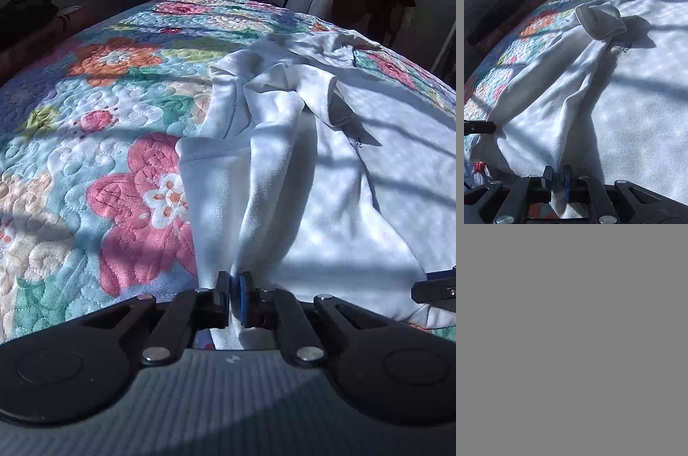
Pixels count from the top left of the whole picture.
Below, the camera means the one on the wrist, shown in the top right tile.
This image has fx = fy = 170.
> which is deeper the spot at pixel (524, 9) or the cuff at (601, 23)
spot at pixel (524, 9)
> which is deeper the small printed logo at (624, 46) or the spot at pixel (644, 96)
small printed logo at (624, 46)
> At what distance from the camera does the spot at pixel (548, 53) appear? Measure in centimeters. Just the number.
26
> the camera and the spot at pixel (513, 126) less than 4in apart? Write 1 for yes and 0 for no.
0
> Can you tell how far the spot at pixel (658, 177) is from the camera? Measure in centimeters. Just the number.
13
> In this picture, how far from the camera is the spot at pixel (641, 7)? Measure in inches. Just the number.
11
